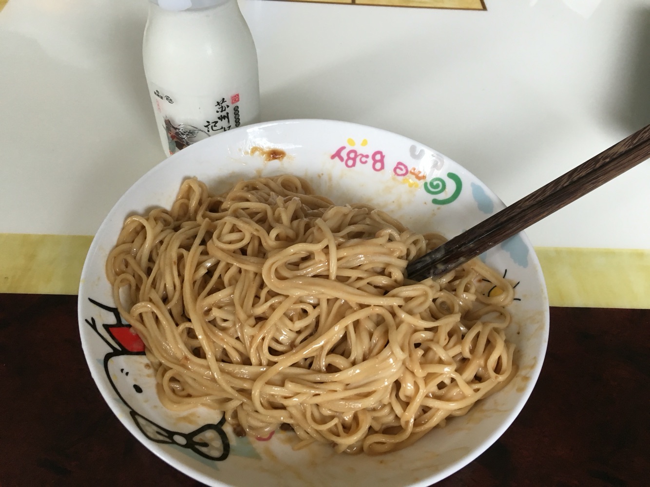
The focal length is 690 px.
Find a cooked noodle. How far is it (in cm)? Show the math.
Position in the image: (307, 315)
Opposite edges: (109, 260), (512, 373)
Span in the image = sqrt((512 - 109)**2 + (373 - 260)**2) = 419 px
Physical span ~ 18.0 cm
Distance = focal length * physical span / span in the image = 690 * 18.0 / 419 = 29.6 cm
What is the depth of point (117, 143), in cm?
39.8
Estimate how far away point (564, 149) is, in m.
0.417
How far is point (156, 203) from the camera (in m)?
0.329
